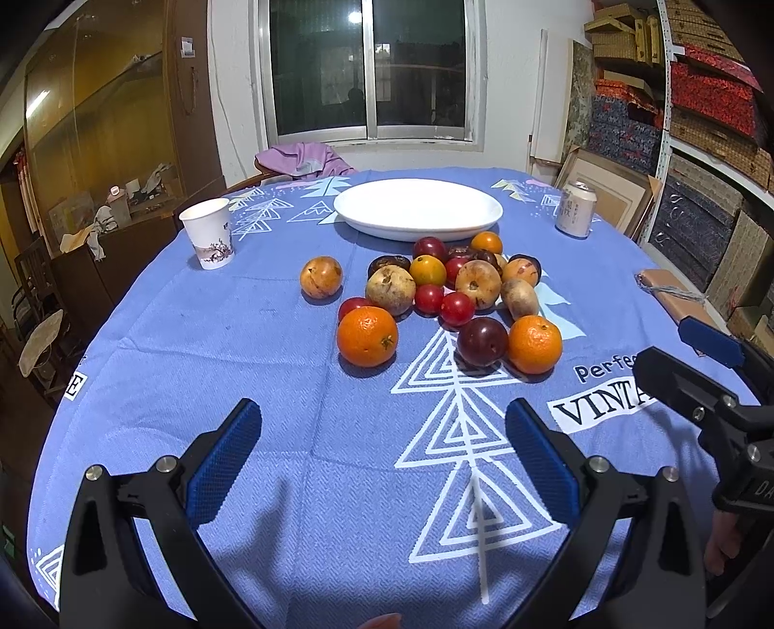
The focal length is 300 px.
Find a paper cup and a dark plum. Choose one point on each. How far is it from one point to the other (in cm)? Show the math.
Paper cup: at (208, 233), depth ≈ 32.7 cm
Dark plum: at (482, 341), depth ≈ 20.7 cm
Offset across the image ≈ 32.3 cm
Depth offset = 32.7 − 20.7 = 12.0 cm
Distance = √(offset across the image² + depth offset²) = √(32.3² + 12.0²) = 34.5 cm
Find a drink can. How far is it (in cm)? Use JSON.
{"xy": [575, 209], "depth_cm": 39.0}
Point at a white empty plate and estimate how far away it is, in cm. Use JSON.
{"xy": [419, 207], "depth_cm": 47.5}
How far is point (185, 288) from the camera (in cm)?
32.3
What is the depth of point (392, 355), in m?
0.222
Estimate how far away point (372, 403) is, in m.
0.205
